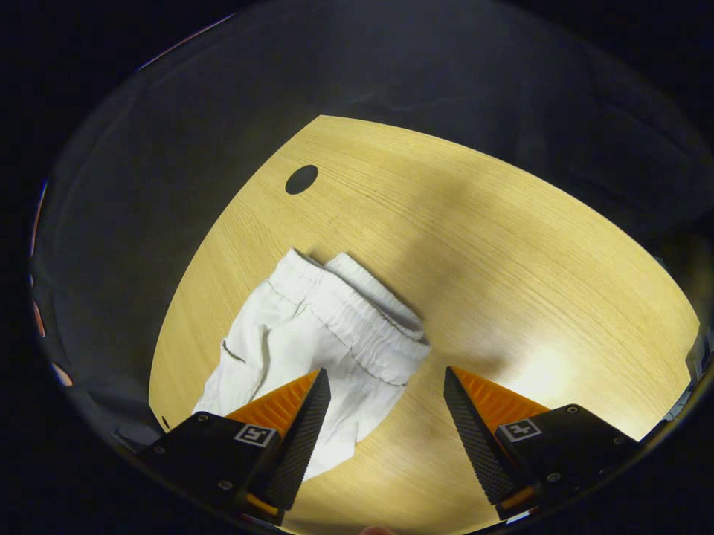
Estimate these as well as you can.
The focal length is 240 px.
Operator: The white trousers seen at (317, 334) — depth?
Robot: about 8.0 in
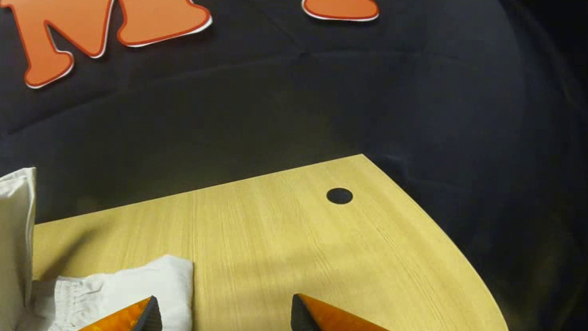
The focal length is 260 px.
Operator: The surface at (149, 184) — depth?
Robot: about 20.3 in
